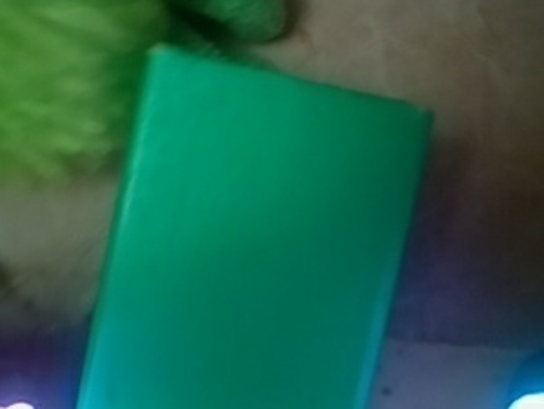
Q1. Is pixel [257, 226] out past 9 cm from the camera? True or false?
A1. false

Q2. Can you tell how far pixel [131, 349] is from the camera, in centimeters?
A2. 6.3 cm

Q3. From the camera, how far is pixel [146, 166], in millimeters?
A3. 62 mm

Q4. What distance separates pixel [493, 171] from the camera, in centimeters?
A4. 8.7 cm

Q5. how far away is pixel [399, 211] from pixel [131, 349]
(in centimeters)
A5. 3.1 cm

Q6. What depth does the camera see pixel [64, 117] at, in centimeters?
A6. 6.4 cm

